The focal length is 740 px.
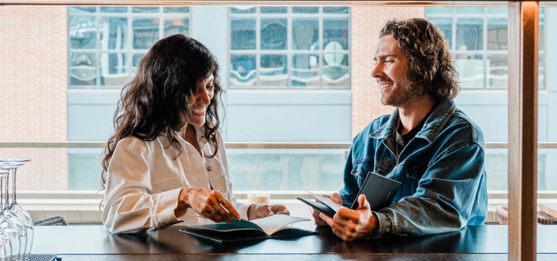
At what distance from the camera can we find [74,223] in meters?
5.85

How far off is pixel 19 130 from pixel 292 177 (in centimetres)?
352

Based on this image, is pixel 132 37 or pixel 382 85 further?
pixel 132 37

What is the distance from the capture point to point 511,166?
167 centimetres

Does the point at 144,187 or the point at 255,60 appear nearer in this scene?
the point at 144,187

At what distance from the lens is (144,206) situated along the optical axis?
2.27 meters

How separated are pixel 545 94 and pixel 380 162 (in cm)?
402

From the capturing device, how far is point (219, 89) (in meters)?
2.85

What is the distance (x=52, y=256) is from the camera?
6.11 feet

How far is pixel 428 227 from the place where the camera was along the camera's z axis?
2.25 metres

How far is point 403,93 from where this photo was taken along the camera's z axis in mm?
2759

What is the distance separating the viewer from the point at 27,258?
1.82m

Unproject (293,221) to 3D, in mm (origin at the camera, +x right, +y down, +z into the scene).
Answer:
(47, 282, 2295)

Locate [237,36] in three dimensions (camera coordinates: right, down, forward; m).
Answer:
(-0.41, -0.94, 7.42)

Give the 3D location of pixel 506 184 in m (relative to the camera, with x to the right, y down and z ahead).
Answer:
(1.79, 0.42, 5.82)

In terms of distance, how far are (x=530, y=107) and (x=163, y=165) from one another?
4.39ft

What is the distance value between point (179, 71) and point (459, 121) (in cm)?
97

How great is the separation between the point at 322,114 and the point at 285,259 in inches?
220

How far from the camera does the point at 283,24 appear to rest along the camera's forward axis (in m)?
7.48

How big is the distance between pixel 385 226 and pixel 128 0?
1003 millimetres

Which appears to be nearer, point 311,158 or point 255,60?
point 311,158

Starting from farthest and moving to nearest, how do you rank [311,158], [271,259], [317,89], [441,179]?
[317,89] > [311,158] > [441,179] > [271,259]

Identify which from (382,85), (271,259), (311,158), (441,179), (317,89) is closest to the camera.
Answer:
(271,259)
